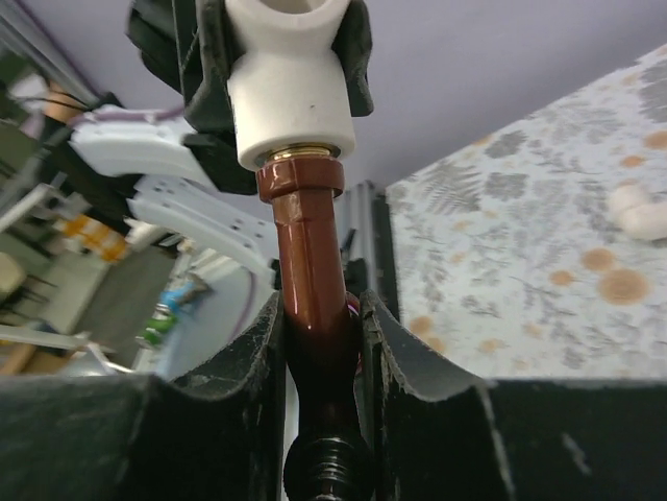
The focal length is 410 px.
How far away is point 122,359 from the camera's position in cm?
276.1

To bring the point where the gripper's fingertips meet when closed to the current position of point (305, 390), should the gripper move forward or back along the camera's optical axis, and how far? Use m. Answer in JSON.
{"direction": "back", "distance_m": 0.031}

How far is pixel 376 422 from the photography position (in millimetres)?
89

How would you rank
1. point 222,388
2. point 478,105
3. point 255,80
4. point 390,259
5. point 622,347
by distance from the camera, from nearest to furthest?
point 222,388 < point 255,80 < point 622,347 < point 390,259 < point 478,105

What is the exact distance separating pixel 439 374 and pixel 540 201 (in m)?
0.50

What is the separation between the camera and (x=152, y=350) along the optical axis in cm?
86.9

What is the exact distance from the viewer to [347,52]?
0.384ft

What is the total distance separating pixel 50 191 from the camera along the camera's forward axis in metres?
0.61

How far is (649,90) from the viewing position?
1.701ft

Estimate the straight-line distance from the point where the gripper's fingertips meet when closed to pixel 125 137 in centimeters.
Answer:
32.6

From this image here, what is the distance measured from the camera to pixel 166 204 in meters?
0.48

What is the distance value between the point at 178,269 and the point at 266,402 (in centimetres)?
107.0

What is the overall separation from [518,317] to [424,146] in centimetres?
40.8

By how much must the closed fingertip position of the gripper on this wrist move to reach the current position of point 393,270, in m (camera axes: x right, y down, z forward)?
(0.092, 0.010, 0.444)

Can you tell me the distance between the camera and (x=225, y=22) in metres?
0.11

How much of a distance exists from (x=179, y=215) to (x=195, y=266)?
0.57m

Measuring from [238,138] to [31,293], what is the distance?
5.11 m

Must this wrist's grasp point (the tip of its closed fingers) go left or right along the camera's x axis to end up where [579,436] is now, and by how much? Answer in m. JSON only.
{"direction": "right", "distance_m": 0.021}

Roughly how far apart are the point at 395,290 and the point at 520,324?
0.592 ft

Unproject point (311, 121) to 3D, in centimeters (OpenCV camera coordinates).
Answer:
(-0.6, -3.6, 11.4)

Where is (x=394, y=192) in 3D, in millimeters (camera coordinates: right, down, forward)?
(109, -104, 714)

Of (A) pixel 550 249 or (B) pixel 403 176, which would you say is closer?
(A) pixel 550 249

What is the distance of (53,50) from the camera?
631mm

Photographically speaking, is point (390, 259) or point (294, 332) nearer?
point (294, 332)

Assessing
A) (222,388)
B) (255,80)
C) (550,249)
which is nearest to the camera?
(222,388)

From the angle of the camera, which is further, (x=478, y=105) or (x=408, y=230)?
(x=478, y=105)

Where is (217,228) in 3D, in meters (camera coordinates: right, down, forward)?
(-0.135, -0.028, 0.482)
